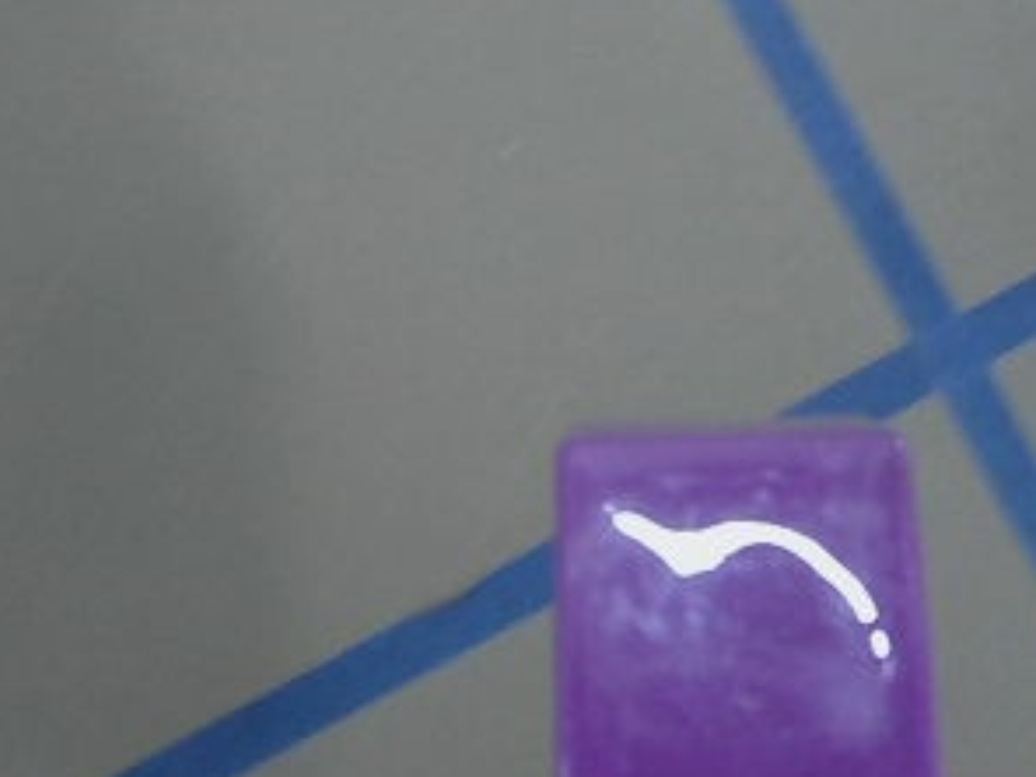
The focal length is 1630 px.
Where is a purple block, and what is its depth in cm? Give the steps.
Pixel: (747, 726)
Edge pixels: (562, 765), (937, 762)
Apparent size = √((937 − 562)² + (765 − 762)²) = 375 px
Physical size ≈ 3.1 cm
Depth = focal length × physical size ÷ apparent size = 1630 × 3.1 ÷ 375 = 13.5 cm
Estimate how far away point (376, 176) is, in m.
0.284
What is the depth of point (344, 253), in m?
0.282
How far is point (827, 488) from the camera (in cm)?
14.2
